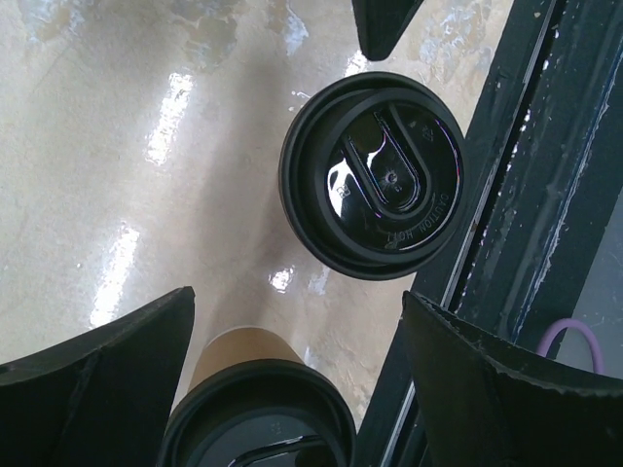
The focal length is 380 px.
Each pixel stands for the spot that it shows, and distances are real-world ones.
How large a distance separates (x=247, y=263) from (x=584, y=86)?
291mm

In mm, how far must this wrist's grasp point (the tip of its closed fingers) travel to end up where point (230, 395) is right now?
51

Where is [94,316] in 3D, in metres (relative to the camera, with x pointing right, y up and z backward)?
(-0.134, -0.048, -0.226)

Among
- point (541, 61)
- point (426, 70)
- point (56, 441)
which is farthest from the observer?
point (541, 61)

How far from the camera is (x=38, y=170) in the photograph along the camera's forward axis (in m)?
0.208

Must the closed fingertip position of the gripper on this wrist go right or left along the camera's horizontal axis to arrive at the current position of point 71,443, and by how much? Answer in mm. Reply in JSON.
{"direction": "left", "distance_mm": 40}

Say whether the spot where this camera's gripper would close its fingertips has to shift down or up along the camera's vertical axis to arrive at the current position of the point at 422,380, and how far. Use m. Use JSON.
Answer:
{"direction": "down", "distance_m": 0.022}

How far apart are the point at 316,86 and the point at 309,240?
131mm

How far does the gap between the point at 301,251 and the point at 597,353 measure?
28.3cm

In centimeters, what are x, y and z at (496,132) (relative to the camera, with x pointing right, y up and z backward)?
(13.6, 7.9, -28.6)

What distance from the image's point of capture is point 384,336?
0.923 ft

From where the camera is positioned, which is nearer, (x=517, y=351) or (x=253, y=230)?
(x=517, y=351)

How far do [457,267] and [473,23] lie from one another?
17.6 cm

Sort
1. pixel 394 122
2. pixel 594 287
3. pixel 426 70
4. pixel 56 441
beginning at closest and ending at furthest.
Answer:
pixel 56 441 < pixel 394 122 < pixel 426 70 < pixel 594 287

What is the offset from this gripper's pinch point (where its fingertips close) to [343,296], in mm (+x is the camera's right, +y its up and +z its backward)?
(26, -18, -120)

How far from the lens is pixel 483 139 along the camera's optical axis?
0.284 m

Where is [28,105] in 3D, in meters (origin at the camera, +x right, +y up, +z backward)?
(-0.156, 0.071, -0.203)

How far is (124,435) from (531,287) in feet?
0.998

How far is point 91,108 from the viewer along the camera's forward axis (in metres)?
0.211

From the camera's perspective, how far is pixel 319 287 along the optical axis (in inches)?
10.32

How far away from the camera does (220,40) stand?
22.4 cm

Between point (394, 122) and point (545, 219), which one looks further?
point (545, 219)

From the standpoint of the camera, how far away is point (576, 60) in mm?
289

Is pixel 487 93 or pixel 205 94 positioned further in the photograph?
pixel 487 93

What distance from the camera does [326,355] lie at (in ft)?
0.887

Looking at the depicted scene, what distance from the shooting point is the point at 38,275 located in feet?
0.706
